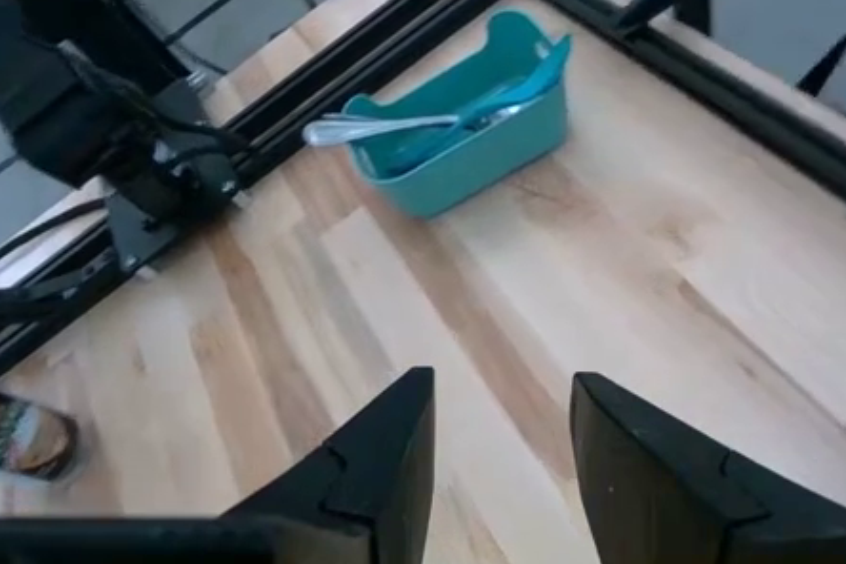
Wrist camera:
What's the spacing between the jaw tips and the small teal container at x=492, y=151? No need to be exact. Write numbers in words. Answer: Thirty-three centimetres
